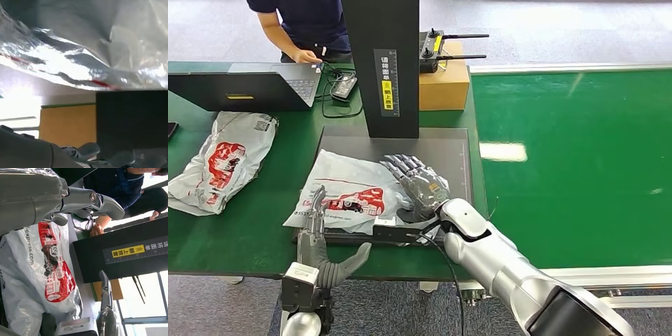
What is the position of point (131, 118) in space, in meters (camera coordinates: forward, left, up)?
(0.338, -0.073, -0.053)

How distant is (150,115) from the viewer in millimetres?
334

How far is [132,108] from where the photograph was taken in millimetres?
345

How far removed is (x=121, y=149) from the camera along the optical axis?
1.058 ft

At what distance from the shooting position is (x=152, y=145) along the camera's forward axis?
1.027 ft

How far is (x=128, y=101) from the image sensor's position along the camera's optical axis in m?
0.353

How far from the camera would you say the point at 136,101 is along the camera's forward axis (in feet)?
1.144

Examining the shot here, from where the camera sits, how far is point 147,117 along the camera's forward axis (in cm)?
33.3

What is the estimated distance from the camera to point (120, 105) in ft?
1.155

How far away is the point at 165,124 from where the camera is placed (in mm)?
322
